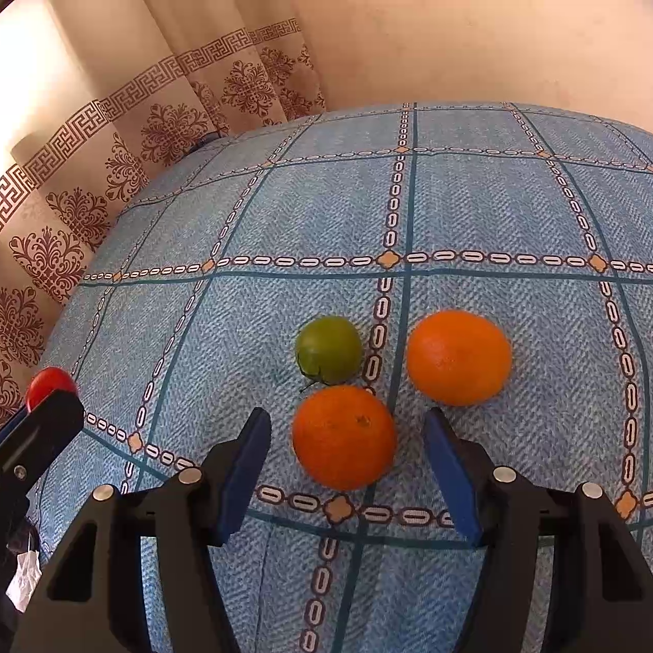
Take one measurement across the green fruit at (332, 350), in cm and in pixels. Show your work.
Real size ≈ 2.9 cm
Edges: (294, 350), (363, 350)
Size in the image = 363 - 294 = 69 px
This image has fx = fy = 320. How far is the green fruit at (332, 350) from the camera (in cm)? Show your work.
Distance = focal length * real size / size in the image = 320 * 2.9 / 69 = 13.4 cm
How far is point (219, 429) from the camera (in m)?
0.141
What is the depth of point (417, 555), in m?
0.096
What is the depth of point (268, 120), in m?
0.557
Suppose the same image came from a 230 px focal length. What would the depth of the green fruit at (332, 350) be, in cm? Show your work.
Distance = focal length * real size / size in the image = 230 * 2.9 / 69 = 9.7 cm
